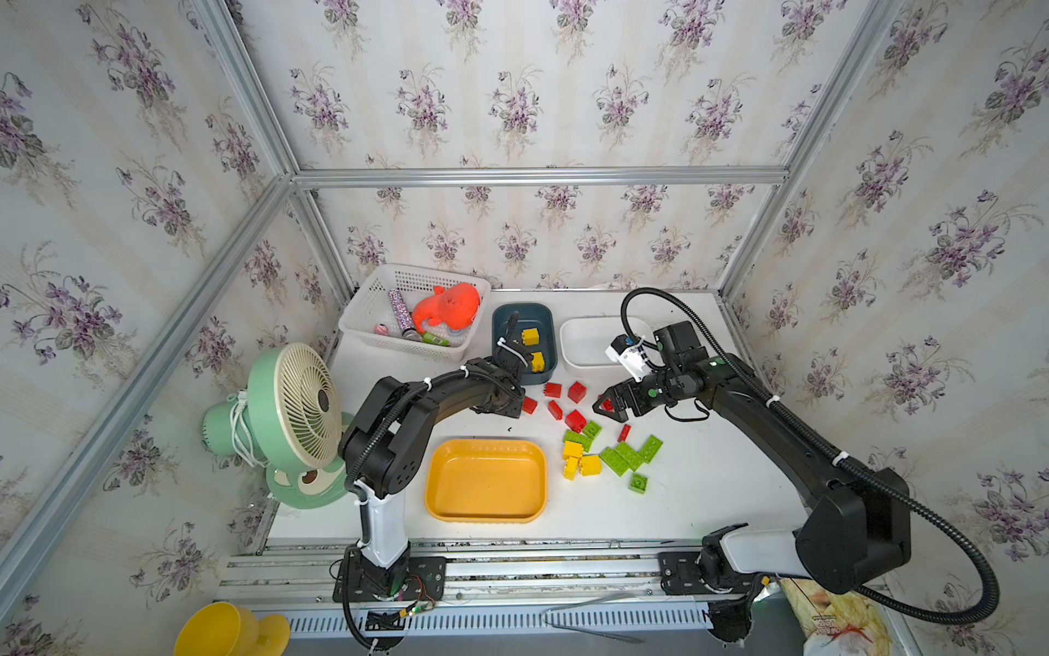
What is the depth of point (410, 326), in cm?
107.4
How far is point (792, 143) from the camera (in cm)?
94.8
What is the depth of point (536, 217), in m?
1.12
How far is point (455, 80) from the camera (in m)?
0.88
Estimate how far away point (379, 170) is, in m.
1.03
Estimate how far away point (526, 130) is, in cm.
95.8
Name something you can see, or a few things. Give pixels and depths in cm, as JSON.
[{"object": "red lego brick", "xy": [575, 421], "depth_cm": 93.8}, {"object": "red flat lego brick", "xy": [553, 408], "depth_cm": 96.2}, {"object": "yellow lego brick", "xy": [530, 335], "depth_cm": 109.6}, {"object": "red lego brick", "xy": [576, 392], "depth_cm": 97.7}, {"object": "green lego plate", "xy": [632, 456], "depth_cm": 88.9}, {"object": "green lego plate", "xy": [650, 446], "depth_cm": 91.4}]
